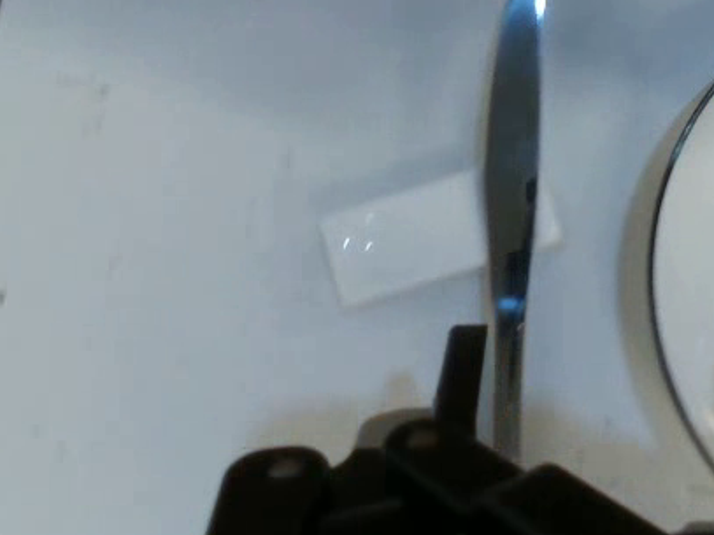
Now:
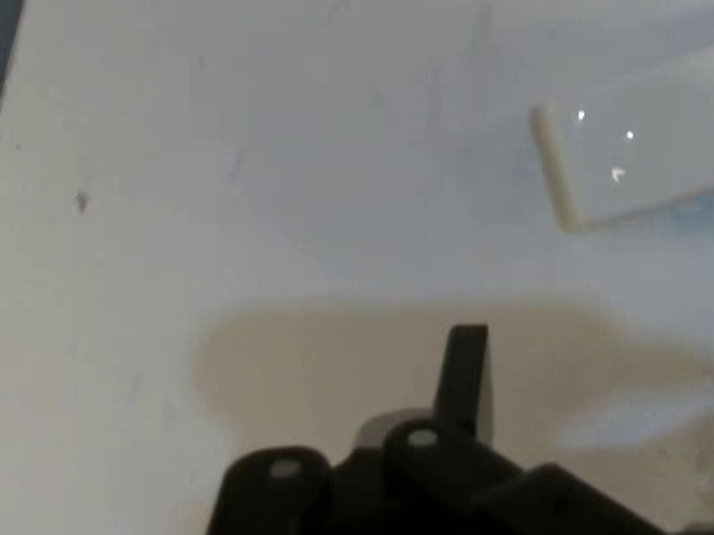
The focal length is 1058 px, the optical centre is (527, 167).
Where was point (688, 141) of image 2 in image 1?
[416, 247]
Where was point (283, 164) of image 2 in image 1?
[142, 268]
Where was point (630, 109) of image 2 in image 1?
[384, 222]
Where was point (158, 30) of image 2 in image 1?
[55, 174]
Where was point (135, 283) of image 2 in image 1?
[36, 357]
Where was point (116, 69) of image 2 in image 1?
[25, 202]
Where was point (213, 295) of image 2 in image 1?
[90, 364]
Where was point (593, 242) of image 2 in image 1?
[361, 319]
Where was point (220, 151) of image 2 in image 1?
[97, 260]
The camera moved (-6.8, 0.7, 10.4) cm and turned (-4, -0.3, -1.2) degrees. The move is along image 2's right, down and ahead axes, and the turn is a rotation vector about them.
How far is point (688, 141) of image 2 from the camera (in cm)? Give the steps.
Match in image 1: (416, 247)
Lens distortion: small
Without the rotation = (416, 247) rotated by (4, 0.3, 1.2) degrees = (421, 171)
Disparity in x = 421 - 688 = -267 px
Pixels from centre = 421 - 527 = -106 px
Depth = (focal length · move right - pixels from centre · move ahead) / disparity = (1058 · (-6.8) - (-106) · 10.4) / (-267) = (-7194.4 - (-1102.4)) / (-267) = -6092 / (-267) = 22.8 cm
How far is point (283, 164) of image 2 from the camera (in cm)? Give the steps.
Match in image 1: (142, 268)
Lens distortion: small
Without the rotation = (142, 268) rotated by (4, 0.3, 1.2) degrees = (149, 186)
Disparity in x = 149 - 283 = -134 px
Pixels from centre = 149 - 527 = -378 px
Depth = (focal length · move right - pixels from centre · move ahead) / disparity = (1058 · (-6.8) - (-378) · 10.4) / (-134) = (-7194.4 - (-3931.2)) / (-134) = -3263.2 / (-134) = 24.4 cm
